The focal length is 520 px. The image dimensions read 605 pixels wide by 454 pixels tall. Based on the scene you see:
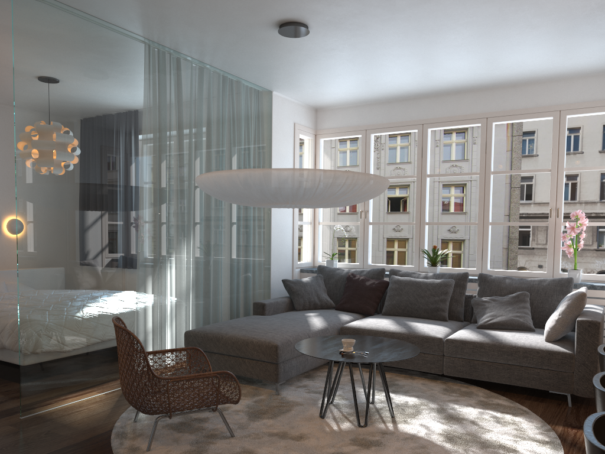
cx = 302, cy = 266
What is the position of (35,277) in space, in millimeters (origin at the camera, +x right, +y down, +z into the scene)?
(-1780, 75, 3487)

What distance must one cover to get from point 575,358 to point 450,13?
2616mm

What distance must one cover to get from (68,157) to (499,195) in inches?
2309

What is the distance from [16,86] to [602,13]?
3958 mm

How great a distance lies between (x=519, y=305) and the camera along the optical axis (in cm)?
460

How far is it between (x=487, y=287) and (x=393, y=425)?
6.92 feet

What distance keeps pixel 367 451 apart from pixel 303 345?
881 mm

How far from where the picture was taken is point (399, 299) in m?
5.15

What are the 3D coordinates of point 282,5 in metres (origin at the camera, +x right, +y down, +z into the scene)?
(-0.14, -1.78, 3.56)

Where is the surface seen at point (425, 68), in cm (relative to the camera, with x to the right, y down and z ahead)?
(115, -184, 486)

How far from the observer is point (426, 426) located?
3359 mm

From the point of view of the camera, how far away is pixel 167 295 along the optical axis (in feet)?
14.8

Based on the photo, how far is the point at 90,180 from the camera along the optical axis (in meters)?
3.81

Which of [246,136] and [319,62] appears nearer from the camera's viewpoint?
[319,62]

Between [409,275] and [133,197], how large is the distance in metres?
2.81

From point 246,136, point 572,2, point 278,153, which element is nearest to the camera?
point 572,2

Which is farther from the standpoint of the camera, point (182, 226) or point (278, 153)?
point (278, 153)

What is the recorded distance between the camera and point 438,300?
4.97 metres

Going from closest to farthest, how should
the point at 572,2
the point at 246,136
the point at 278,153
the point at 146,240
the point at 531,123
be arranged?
the point at 572,2, the point at 146,240, the point at 246,136, the point at 278,153, the point at 531,123

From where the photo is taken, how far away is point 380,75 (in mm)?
5095

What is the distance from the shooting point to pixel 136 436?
10.3 feet

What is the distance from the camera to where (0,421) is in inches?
133

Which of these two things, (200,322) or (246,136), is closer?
(200,322)
